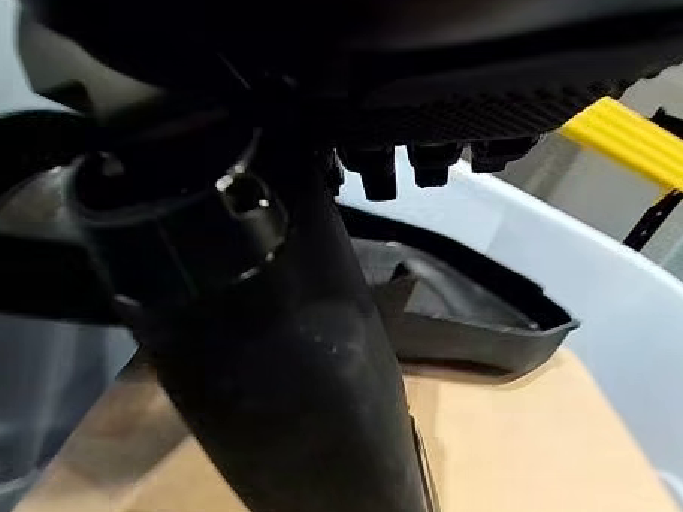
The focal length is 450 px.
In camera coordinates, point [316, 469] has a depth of 0.070 meters.
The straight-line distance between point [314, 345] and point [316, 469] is 0.023 meters.
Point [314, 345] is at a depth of 0.062 meters.
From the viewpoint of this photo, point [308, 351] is 0.062 meters away.
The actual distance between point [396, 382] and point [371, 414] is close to 0.009 meters.
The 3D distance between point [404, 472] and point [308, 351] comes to 0.035 meters.
